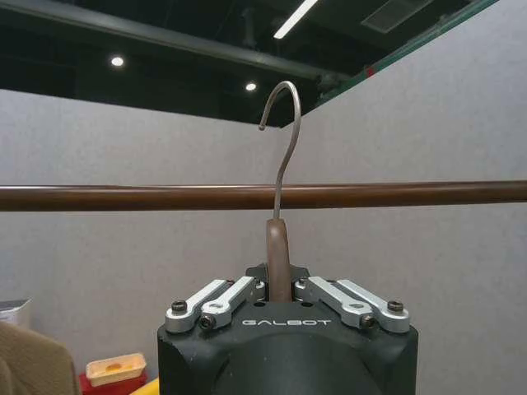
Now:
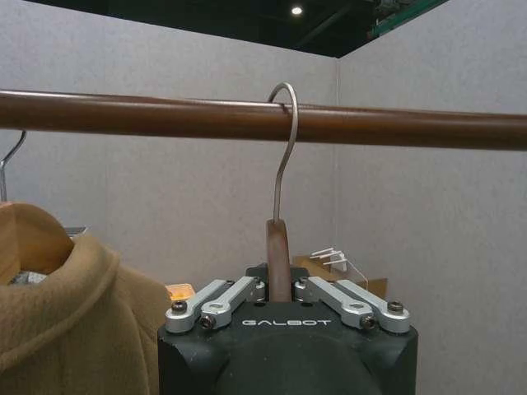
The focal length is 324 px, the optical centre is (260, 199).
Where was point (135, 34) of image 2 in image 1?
[90, 113]
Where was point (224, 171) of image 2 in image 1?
[177, 235]
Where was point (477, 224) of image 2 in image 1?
[406, 271]
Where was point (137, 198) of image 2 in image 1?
[88, 267]
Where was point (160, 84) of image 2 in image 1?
[114, 156]
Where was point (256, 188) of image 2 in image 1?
[210, 250]
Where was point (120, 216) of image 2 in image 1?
[69, 286]
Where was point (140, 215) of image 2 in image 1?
[90, 283]
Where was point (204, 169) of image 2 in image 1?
[157, 234]
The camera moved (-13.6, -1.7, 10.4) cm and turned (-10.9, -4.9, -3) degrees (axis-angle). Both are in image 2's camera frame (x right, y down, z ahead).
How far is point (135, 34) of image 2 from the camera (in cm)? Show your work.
Same point in image 1: (90, 113)
Lens distortion: small
Without the rotation = (90, 113) rotated by (10.9, 4.9, 3) degrees = (119, 39)
Parallax in x = 119 − 135 = -16 px
Pixels from centre = 119 − 260 = -141 px
Depth = (focal length × move right − pixels from centre × move ahead) / parallax = (324 × (-13.6) − (-141) × 10.4) / (-16) = (-4406.4 − (-1466.4)) / (-16) = -2940 / (-16) = 183.8 cm
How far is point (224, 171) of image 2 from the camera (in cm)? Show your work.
Same point in image 1: (177, 235)
Lens distortion: small
Without the rotation = (177, 235) rotated by (10.9, 4.9, 3) degrees = (206, 169)
Parallax in x = 206 − 224 = -18 px
Pixels from centre = 206 − 260 = -54 px
Depth = (focal length × move right − pixels from centre × move ahead) / parallax = (324 × (-13.6) − (-54) × 10.4) / (-18) = (-4406.4 − (-561.6)) / (-18) = -3844.8 / (-18) = 213.6 cm
